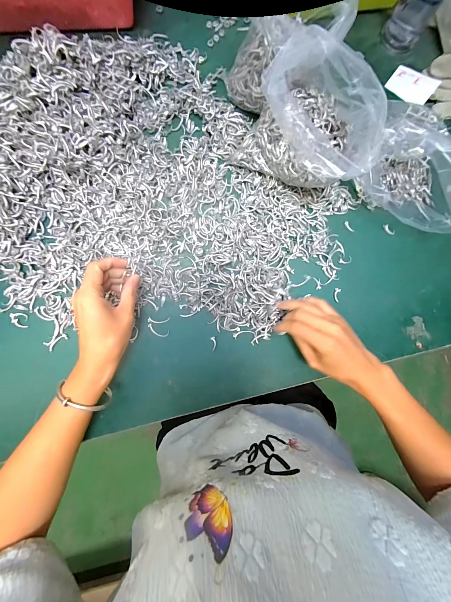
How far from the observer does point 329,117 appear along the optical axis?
1.098 feet

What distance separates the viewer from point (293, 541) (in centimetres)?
17.4

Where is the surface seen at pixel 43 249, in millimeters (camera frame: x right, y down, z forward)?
(-263, -74, 361)

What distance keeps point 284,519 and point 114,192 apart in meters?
0.433

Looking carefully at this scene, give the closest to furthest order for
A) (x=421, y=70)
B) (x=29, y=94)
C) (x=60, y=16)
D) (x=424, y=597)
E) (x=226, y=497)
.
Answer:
(x=424, y=597) < (x=226, y=497) < (x=29, y=94) < (x=60, y=16) < (x=421, y=70)

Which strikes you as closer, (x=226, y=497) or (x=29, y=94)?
(x=226, y=497)

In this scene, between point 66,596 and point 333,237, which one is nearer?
point 66,596

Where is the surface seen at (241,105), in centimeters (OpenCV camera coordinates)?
(2.7, -31.7, 40.5)

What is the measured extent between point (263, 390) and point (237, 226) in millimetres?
243

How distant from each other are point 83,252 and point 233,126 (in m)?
0.304

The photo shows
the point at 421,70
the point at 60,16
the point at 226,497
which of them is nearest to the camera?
the point at 226,497

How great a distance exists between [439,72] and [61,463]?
2.658 feet

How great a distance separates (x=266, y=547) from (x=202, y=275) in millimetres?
294

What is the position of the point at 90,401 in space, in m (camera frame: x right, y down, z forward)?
(-0.144, 0.108, 0.268)

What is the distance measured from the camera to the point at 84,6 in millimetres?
396

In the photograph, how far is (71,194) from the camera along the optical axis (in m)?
0.376

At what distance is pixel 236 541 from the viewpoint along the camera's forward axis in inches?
7.04

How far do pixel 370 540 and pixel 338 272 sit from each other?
0.998ft

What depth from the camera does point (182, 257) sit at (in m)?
0.376

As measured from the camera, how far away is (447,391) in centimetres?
110.4

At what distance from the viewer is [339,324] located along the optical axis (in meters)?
0.301

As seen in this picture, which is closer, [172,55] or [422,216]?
[422,216]

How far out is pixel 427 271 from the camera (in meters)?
0.389
